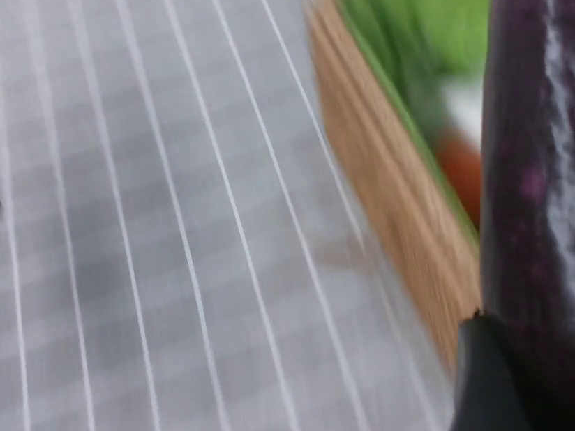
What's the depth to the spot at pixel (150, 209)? 49.6cm
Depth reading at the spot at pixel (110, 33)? 61.0cm
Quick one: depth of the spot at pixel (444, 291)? 30.7cm
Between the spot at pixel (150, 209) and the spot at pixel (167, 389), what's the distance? 14.4cm
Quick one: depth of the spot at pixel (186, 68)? 57.4cm
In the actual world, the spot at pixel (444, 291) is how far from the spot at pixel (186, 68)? 35.6cm
